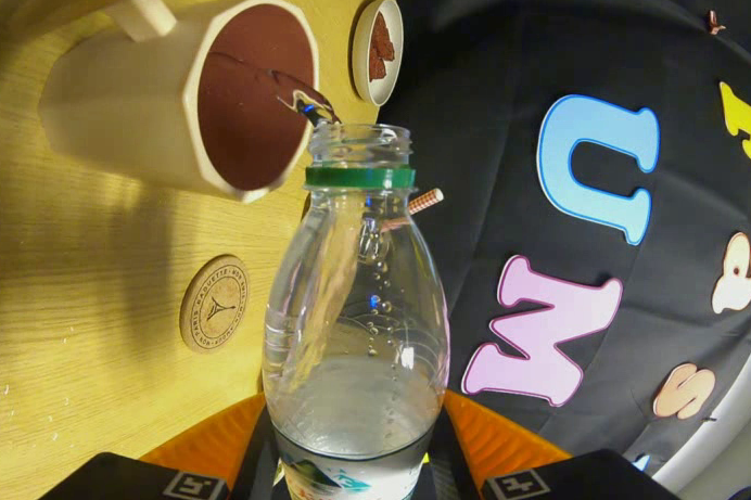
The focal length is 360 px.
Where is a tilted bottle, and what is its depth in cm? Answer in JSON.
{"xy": [353, 319], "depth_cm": 9.2}
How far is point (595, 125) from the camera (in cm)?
56.9
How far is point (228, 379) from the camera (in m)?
0.297
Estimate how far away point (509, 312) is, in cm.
63.8
